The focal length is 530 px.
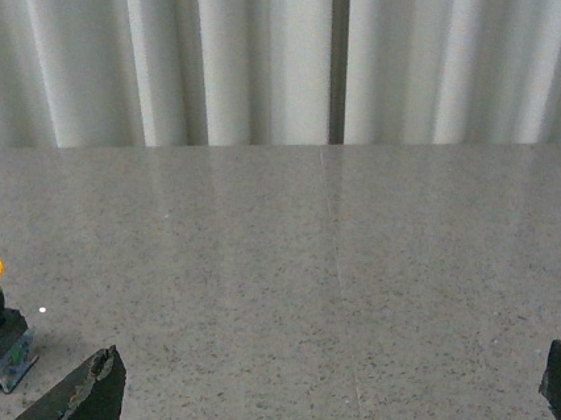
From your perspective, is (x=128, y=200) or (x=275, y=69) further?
(x=275, y=69)

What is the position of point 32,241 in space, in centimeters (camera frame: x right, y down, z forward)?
(-22.2, 2.9, 46.5)

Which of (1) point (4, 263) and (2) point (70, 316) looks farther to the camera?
(1) point (4, 263)

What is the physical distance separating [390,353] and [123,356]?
0.567 ft

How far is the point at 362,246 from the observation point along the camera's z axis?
45.3 centimetres

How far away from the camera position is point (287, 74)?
67.6 cm

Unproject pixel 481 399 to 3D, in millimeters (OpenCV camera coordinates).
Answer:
(117, 110, 298)

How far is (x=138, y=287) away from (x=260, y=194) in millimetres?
191

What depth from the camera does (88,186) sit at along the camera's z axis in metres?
0.573

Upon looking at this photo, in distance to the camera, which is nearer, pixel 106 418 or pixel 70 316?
pixel 106 418

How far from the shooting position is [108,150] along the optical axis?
0.668m

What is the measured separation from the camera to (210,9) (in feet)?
2.082

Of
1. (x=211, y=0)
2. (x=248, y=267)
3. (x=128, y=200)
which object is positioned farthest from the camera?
(x=211, y=0)

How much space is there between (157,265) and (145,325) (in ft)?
0.257

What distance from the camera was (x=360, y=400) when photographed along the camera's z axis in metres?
0.297

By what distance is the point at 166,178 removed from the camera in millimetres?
590

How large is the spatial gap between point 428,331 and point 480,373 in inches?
1.80

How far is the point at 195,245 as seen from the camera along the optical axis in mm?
458

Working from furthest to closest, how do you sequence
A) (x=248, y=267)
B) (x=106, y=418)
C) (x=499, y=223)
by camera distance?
(x=499, y=223)
(x=248, y=267)
(x=106, y=418)

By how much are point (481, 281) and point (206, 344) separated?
0.713 feet

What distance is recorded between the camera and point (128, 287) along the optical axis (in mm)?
400

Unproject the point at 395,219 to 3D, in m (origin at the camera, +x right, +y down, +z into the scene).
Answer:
(0.109, 0.009, 0.498)

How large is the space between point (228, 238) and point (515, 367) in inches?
9.95
